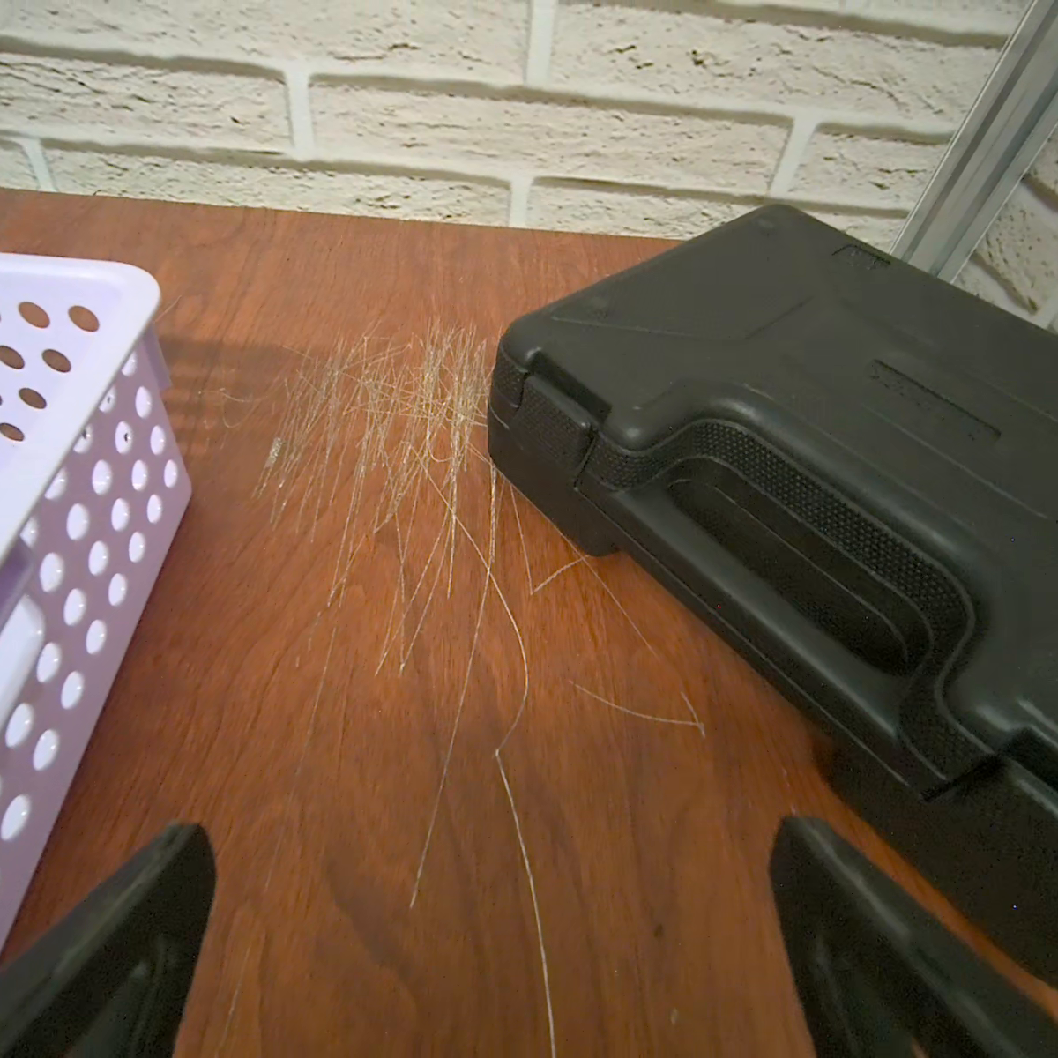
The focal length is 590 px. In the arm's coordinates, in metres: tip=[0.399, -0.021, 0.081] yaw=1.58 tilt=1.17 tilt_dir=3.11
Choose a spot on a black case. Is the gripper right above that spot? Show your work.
Black case: at (1038, 578)
Going straight down, the gripper lands at: (475, 929)
Offset right in the image ≈ 0.135 m
Offset up in the image ≈ 0.062 m
Image right, in the arm's axes = (cos(yaw), sin(yaw)) = (cos(1.58), sin(1.58)) = (-0.009, 1.000)
Image up, in the arm's axes = (-sin(yaw), cos(yaw)) = (-1.000, -0.009)
Move = offset right * image right + offset up * image up = 0.135 * (-0.009, 1.000) + 0.062 * (-1.000, -0.009) = (-0.063, 0.134) m
Goal = tip + move = (0.399, -0.021) + (-0.063, 0.134) = (0.336, 0.113) m
Distance to move = sqrt((-0.063)^2 + 0.134^2) = 0.148 m
Lined up (within 0.02 m)? 0.148 >= 0.02, so no
